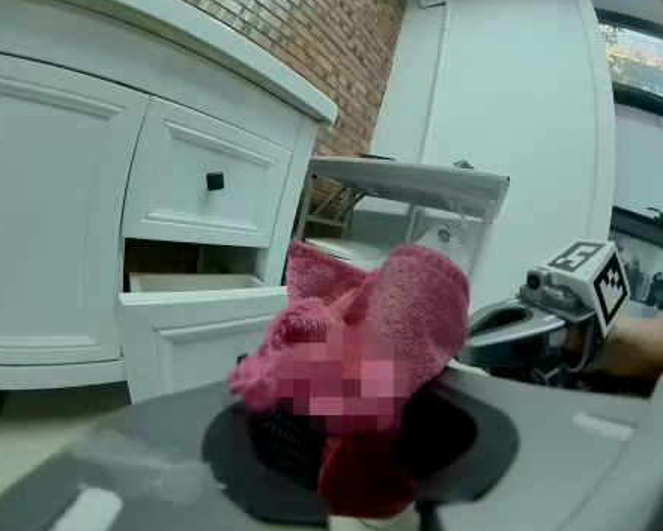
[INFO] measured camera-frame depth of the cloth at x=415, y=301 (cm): 8
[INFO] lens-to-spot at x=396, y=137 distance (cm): 126
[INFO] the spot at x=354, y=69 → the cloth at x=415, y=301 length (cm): 150
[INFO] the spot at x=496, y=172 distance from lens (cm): 91
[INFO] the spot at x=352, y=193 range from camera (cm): 120
